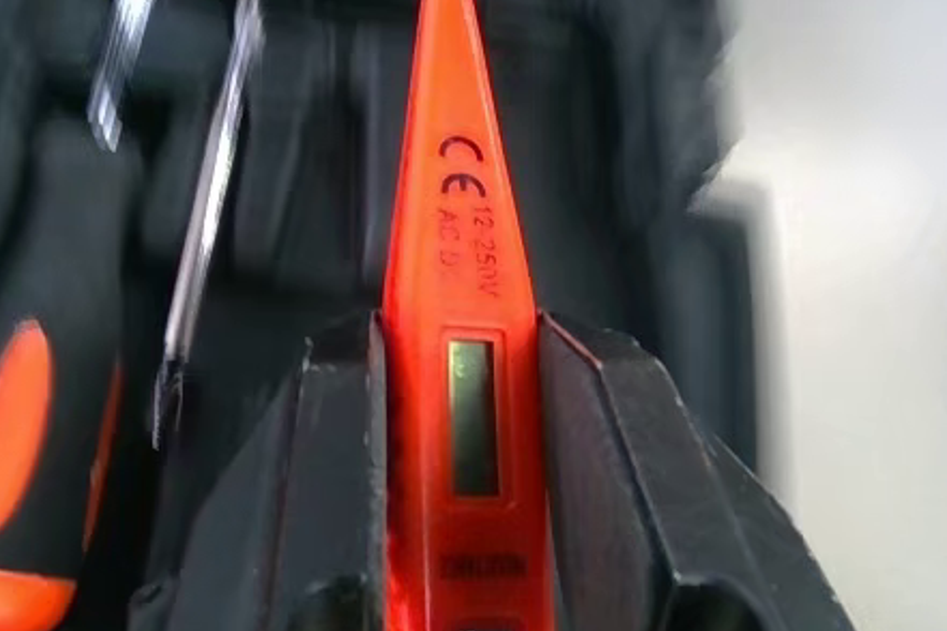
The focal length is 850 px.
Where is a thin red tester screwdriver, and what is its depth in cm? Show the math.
Location: (460, 380)
Endpoints: (383, 321), (535, 321)
Apparent span = 535 - 383 = 152 px
True span ≈ 1.7 cm
Depth = focal length × true span / apparent span = 850 × 1.7 / 152 = 9.5 cm
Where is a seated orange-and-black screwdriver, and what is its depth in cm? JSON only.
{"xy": [5, 464], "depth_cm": 11.5}
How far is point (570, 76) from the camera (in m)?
0.174
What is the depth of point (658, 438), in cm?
6.9
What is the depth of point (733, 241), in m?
0.148
